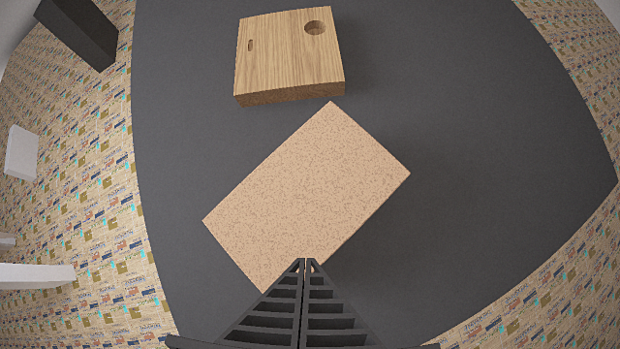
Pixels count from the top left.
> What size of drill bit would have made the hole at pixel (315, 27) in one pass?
About 3.0 cm
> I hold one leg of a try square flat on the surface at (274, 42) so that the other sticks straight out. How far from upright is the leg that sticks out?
About 0°
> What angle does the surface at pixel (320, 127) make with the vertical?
About 90°
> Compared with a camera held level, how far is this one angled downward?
About 75°
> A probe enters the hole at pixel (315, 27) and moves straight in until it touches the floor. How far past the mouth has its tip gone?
About 1.6 cm
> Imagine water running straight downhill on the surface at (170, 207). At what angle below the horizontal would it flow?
About 0°
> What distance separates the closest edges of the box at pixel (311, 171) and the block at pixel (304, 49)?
About 5.9 cm
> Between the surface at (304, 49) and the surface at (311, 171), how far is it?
About 18.2 cm
